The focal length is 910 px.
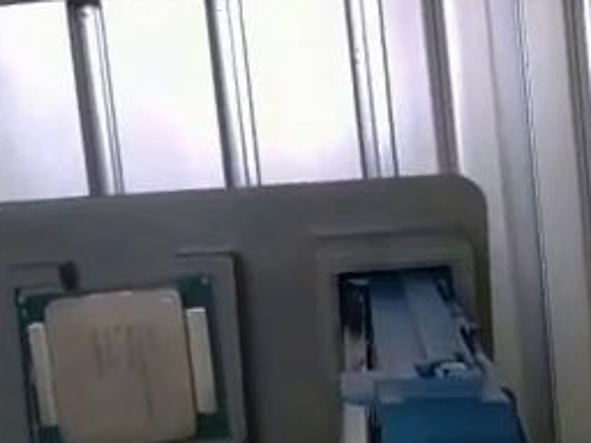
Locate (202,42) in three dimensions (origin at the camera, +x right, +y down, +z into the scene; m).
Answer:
(-0.026, -0.051, 0.259)

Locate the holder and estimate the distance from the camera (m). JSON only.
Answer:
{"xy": [282, 266], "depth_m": 0.255}

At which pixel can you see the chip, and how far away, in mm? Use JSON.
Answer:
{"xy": [116, 363], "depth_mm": 248}

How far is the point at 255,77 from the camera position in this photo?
26.0cm

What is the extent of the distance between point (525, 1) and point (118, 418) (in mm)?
163

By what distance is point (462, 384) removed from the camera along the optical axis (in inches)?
4.82

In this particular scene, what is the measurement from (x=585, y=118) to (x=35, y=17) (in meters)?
0.161

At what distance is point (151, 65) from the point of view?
26.1 cm

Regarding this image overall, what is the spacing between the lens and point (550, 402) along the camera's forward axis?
0.264m

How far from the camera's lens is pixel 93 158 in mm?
265

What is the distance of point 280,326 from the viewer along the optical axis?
0.839 feet

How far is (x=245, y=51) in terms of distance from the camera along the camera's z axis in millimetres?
259

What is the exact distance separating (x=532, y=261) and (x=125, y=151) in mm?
122

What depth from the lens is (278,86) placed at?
260 mm

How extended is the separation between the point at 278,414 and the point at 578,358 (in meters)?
0.089

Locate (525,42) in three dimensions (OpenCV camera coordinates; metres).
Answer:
(0.066, -0.051, 0.255)
